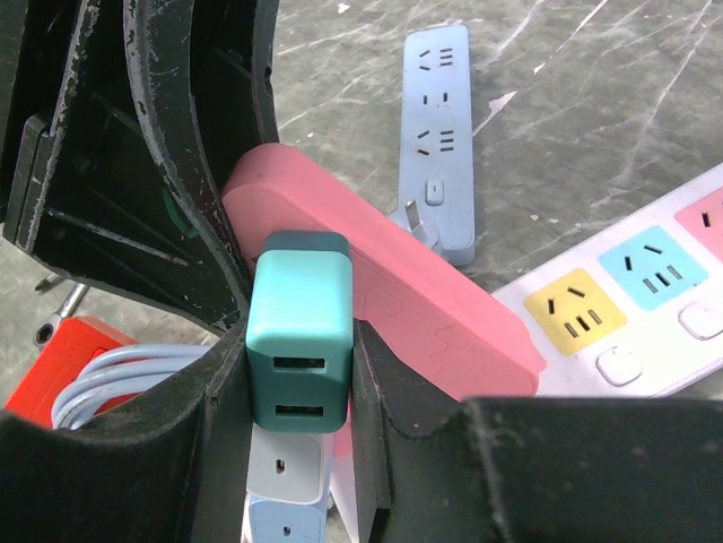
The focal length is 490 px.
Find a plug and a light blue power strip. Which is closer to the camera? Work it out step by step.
Plug: pixel (298, 339), depth ≈ 11.5 cm
Light blue power strip: pixel (435, 183), depth ≈ 28.9 cm
Compare the depths: 11.5 < 28.9
Answer: plug
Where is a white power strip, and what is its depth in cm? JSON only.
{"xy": [664, 299], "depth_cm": 22.3}
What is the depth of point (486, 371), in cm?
17.6
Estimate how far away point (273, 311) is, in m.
0.12
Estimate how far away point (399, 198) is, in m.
0.30
